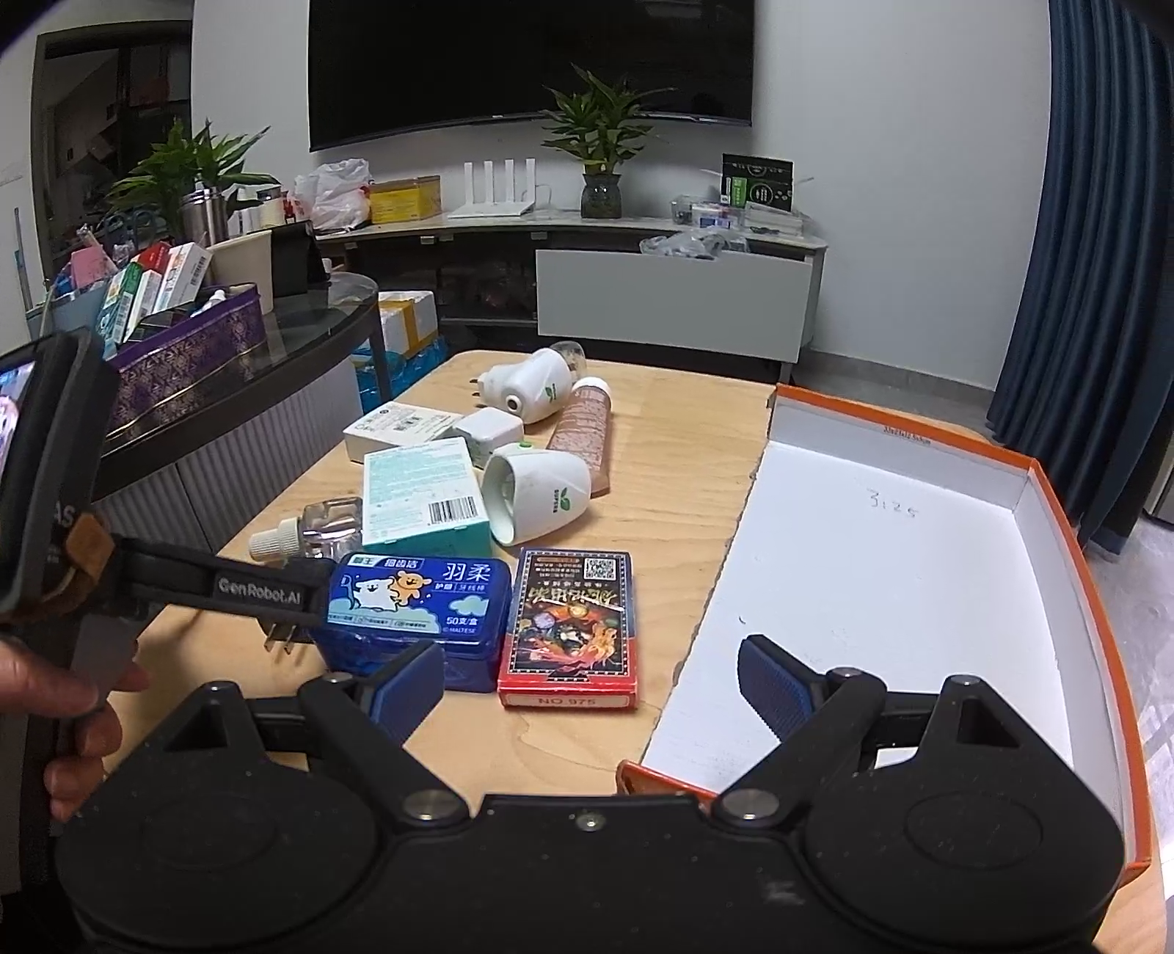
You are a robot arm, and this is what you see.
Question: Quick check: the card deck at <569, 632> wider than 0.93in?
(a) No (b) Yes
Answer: b

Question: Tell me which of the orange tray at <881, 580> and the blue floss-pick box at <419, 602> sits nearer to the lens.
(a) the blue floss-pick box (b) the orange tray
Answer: a

